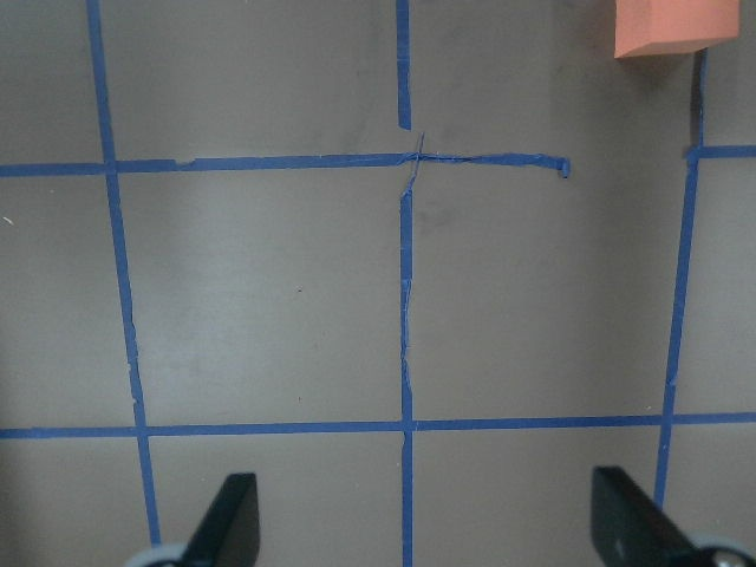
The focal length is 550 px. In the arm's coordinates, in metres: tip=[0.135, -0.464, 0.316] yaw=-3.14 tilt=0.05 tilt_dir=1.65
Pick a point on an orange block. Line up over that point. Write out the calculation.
Orange block: pixel (652, 26)
Where the gripper would land: (395, 296)
Gap right in the picture ~ 0.178 m
Gap up in the picture ~ 0.197 m
Picture right, in the arm's axes = (cos(yaw), sin(yaw)) = (cos(-3.14), sin(-3.14)) = (-1.000, -0.002)
Picture up, in the arm's axes = (-sin(yaw), cos(yaw)) = (0.002, -1.000)
Move = gap right * picture right + gap up * picture up = 0.178 * (-1.000, -0.002) + 0.197 * (0.002, -1.000) = (-0.178, -0.197) m
Goal = tip + move = (0.135, -0.464) + (-0.178, -0.197) = (-0.043, -0.661) m
Length of the move = sqrt((-0.178)**2 + (-0.197)**2) = 0.266 m
Lined up to begin with (within 0.02 m)? 0.266 >= 0.02, so no
